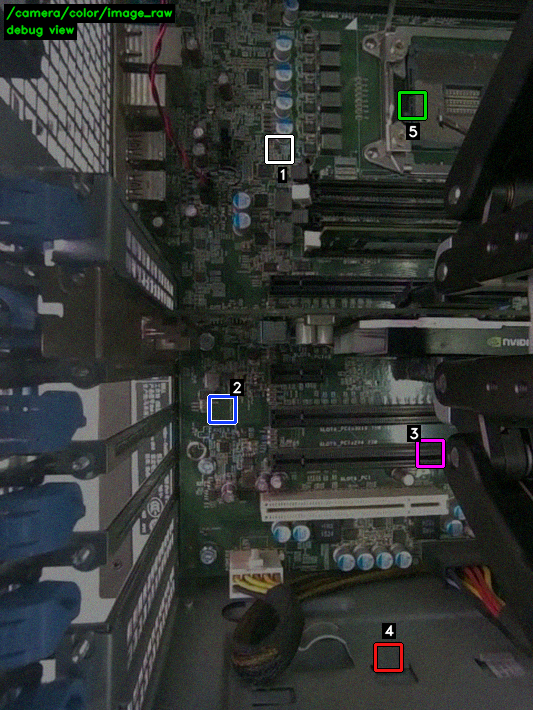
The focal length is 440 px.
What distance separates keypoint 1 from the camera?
0.213 m
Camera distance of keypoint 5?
0.216 m
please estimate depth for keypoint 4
0.160 m
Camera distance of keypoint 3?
0.213 m
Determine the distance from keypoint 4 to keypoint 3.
0.090 m
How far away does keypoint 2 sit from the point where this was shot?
0.209 m
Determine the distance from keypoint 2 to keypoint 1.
0.130 m
